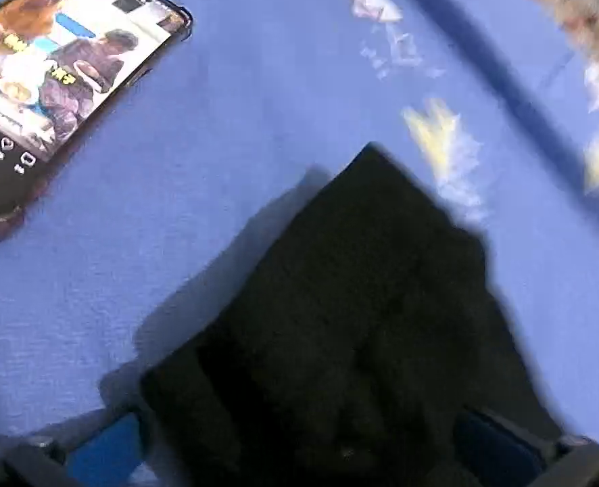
Is point (x=99, y=290) more than 0.3 m from where the picture was taken?
Answer: No
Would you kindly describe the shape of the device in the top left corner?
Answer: It looks like a rectangle with rounded corners, partly cut off by the edge of the photo.
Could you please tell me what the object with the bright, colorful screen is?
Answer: It is a smartphone.
Let me check the distance from the lit phone at pixel (x=25, y=92) to the bedsheet at pixel (x=228, y=31).
Answer: 0.125 m
Which one's nearer, the bedsheet at pixel (x=228, y=31) or the lit phone at pixel (x=25, y=92)?
Answer: The lit phone
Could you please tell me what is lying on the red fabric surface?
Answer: The fabric surface is blue, not red; a dark cloth and a phone are on it.
